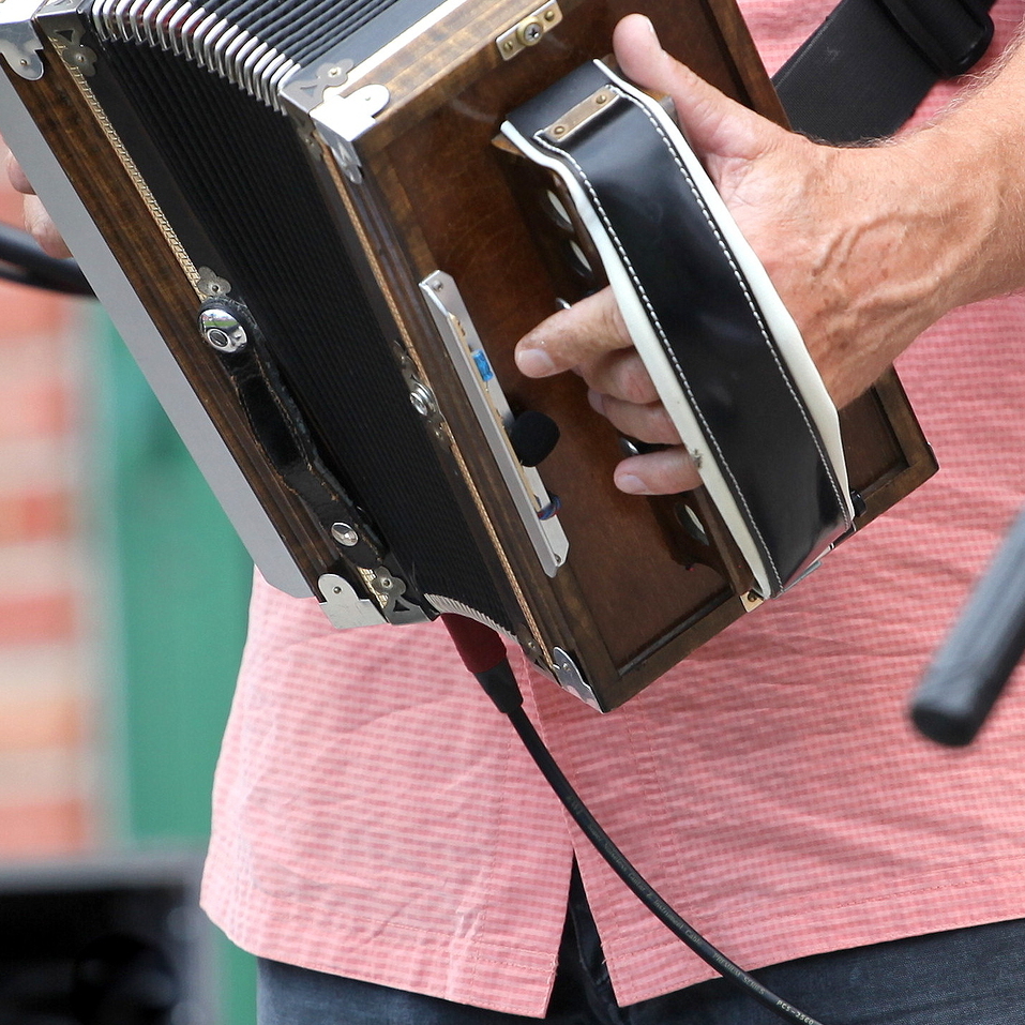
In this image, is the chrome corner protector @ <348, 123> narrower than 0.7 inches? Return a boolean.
False

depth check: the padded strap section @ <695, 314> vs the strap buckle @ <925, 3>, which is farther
strap buckle

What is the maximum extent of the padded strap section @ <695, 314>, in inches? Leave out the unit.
8

